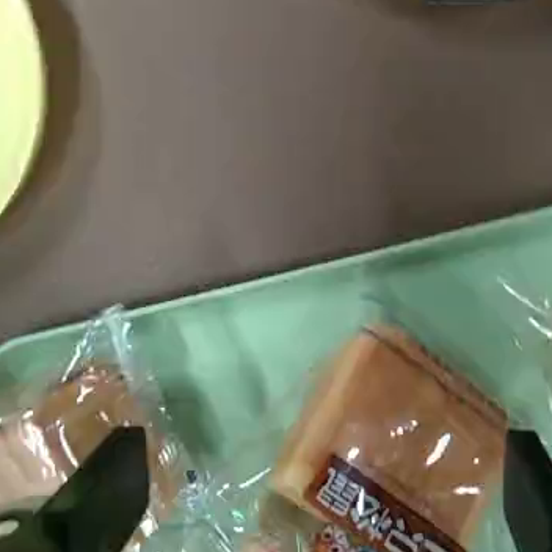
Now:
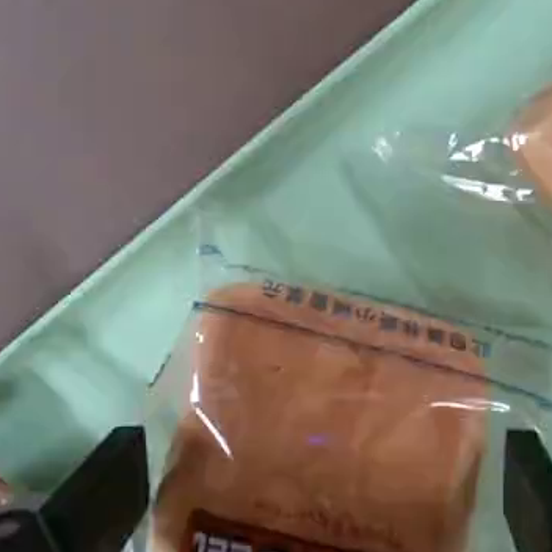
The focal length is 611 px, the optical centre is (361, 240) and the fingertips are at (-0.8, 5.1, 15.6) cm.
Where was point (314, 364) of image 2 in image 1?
[420, 393]
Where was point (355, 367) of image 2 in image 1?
[441, 404]
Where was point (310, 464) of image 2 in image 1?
[402, 450]
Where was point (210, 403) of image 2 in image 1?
[358, 392]
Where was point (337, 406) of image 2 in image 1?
[426, 423]
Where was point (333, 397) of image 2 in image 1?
[425, 416]
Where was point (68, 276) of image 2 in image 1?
[234, 268]
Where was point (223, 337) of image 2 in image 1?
[376, 356]
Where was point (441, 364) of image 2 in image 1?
[491, 421]
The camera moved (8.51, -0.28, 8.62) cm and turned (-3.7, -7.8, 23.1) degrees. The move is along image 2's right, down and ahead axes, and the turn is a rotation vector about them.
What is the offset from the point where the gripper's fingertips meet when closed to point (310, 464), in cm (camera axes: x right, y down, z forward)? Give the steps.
In image 1: (402, 450)
Lens distortion: small
Without the rotation = (402, 450) rotated by (3.7, 7.8, -23.1) degrees = (556, 363)
Disparity in x = 556 - 310 = 246 px
Pixels from centre = 556 - 361 = 195 px
Depth = (focal length × move right - pixels from centre × move ahead) / disparity = (611 × 8.51 - 195 × 8.62) / 246 = (5199.61 - 1680.9) / 246 = 3518.71 / 246 = 14.3 cm
Right of the camera = (x - centre x) × depth / focal length = (310 - 361) × 14.3 / 611 = -1.2 cm
Down from the camera = (y - centre y) × depth / focal length = (464 - 240) × 14.3 / 611 = 5.2 cm
From the fingertips = (right, down, depth) - fingertips = (-1.2, 5.2, 14.3) - (-0.8, 5.1, 15.6) = (-0.4, 0.1, -1.3) cm
If I closed now, would that point be between the fingertips? yes
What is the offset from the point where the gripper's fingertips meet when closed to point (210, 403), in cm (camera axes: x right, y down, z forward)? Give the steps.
In image 1: (358, 392)
Lens distortion: small
Without the rotation = (358, 392) rotated by (3.7, 7.8, -23.1) degrees = (491, 326)
Disparity in x = 491 - 210 = 281 px
Pixels from centre = 491 - 361 = 130 px
Depth = (focal length × move right - pixels from centre × move ahead) / disparity = (611 × 8.51 - 130 × 8.62) / 281 = (5199.61 - 1120.6) / 281 = 4079.01 / 281 = 14.5 cm
Right of the camera = (x - centre x) × depth / focal length = (210 - 361) × 14.5 / 611 = -3.6 cm
Down from the camera = (y - centre y) × depth / focal length = (403 - 240) × 14.5 / 611 = 3.9 cm
From the fingertips = (right, down, depth) - fingertips = (-3.6, 3.9, 14.5) - (-0.8, 5.1, 15.6) = (-2.8, -1.2, -1.1) cm
If I closed now, would that point be between the fingertips? maybe
